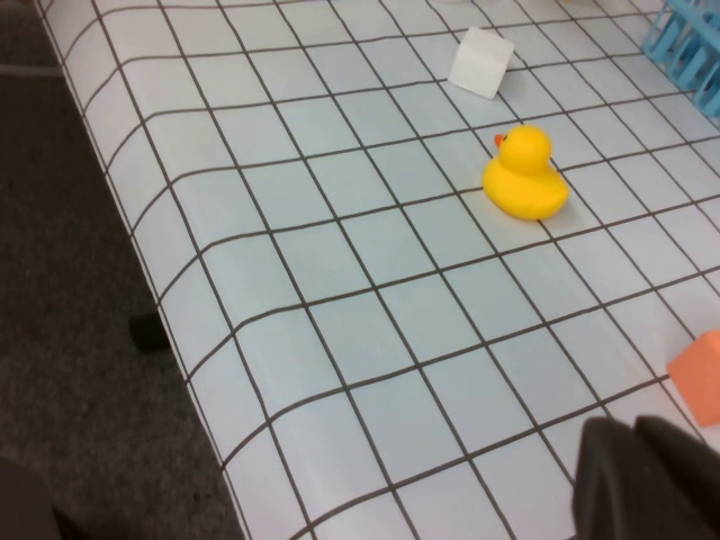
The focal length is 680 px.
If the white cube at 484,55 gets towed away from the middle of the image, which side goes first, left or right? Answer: Right.
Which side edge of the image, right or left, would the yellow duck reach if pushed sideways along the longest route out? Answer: Left.
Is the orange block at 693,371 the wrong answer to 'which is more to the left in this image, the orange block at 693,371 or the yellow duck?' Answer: Yes.
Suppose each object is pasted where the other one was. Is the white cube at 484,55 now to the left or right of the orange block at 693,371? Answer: Right.
